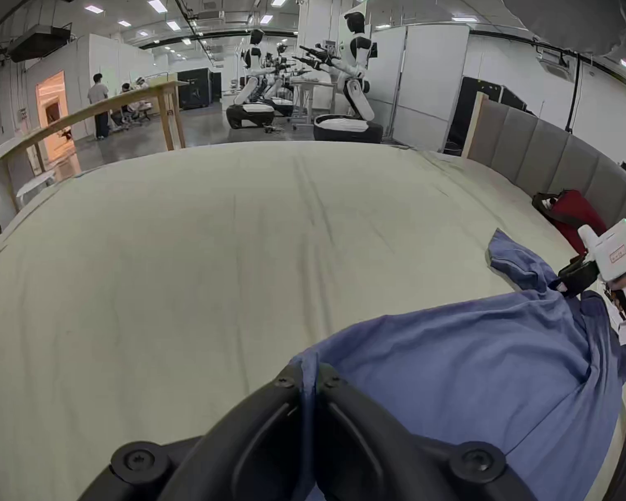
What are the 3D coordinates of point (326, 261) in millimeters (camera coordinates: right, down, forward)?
(16, 13, 277)

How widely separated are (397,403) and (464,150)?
132.8cm

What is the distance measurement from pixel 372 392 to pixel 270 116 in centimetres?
364.9

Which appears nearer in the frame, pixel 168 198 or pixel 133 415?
pixel 133 415

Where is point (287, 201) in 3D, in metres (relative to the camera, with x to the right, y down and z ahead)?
(-0.043, -0.084, 0.391)

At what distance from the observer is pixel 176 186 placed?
42.7 centimetres

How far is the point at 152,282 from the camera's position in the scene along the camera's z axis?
223 millimetres

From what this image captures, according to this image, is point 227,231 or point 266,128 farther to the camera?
point 266,128

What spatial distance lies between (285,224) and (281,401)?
0.901 ft

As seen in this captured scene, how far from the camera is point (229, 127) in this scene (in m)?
3.365

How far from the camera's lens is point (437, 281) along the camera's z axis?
267 mm

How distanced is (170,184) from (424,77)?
122.02 inches

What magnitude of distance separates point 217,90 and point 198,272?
28.740 ft

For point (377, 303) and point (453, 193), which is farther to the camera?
point (453, 193)

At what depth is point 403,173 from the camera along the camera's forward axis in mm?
593

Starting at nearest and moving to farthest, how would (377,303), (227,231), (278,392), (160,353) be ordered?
(278,392) < (160,353) < (377,303) < (227,231)

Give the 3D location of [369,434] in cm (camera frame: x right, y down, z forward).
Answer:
(1.9, 5.8, 5.8)

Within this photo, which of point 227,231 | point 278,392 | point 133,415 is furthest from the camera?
point 227,231

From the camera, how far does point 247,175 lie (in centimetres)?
47.7

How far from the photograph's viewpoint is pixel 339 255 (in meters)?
0.288

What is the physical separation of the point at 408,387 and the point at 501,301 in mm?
185

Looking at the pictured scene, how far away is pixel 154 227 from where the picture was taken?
12.09 inches

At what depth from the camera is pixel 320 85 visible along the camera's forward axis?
2835mm
